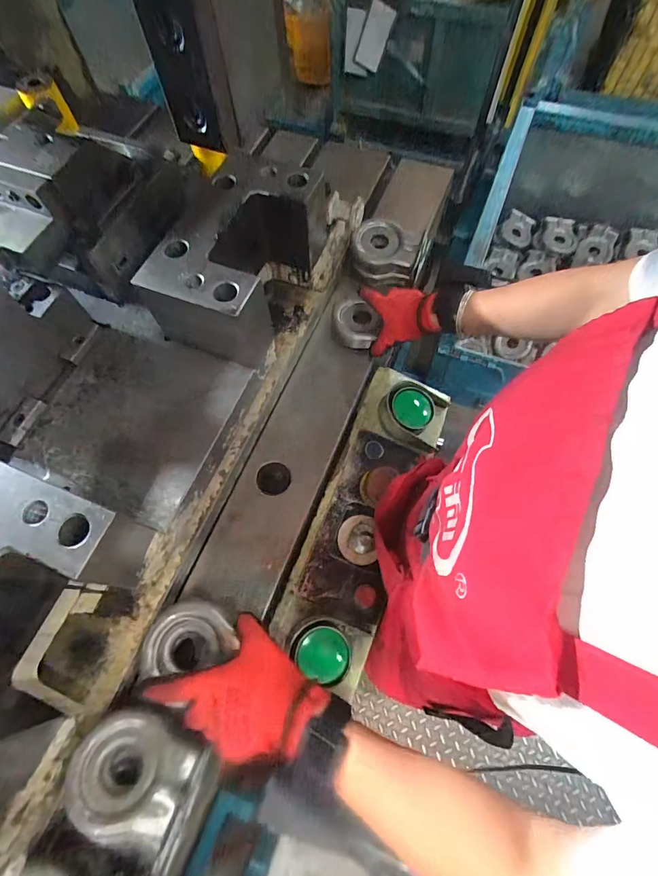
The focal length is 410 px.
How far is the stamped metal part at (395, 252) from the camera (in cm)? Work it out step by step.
Opposite edges: (350, 251), (429, 251)
True size ~ 14.1 cm
Apparent size = 429 - 350 = 79 px
Distance from the camera = focal length * true size / apparent size = 410 * 14.1 / 79 = 73.2 cm
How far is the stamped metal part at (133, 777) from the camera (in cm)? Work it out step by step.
Opposite edges: (164, 714), (90, 842)
True size ~ 15.1 cm
Apparent size = sqrt((164 - 90)**2 + (842 - 714)**2) = 148 px
Distance from the camera = focal length * true size / apparent size = 410 * 15.1 / 148 = 41.8 cm
